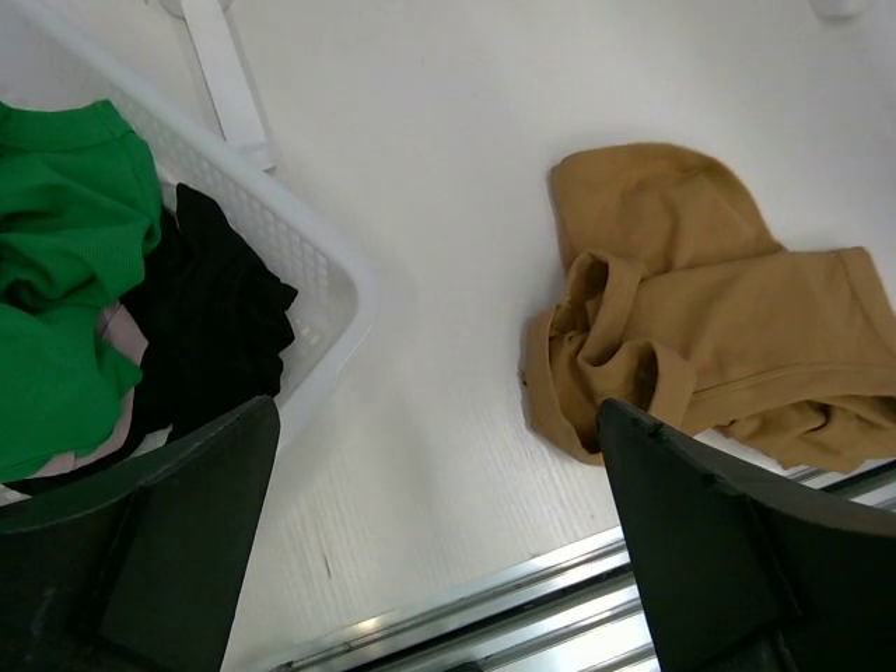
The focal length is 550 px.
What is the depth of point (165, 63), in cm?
43.5
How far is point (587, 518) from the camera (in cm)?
38.3
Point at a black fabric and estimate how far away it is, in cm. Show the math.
Position in the image: (210, 307)
Edges: (161, 427), (248, 245)
Size in the image = √((248 - 161)² + (427 - 245)²) = 202 px
Physical size ≈ 12.8 cm
Distance from the camera = focal length · physical size / size in the image = 550 · 12.8 / 202 = 34.9 cm
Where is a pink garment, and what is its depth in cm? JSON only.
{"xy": [116, 328], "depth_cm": 31.0}
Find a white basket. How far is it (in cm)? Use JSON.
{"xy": [53, 69], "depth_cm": 36.0}
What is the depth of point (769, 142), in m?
0.443
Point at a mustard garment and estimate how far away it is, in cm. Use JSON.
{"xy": [689, 318], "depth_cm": 37.5}
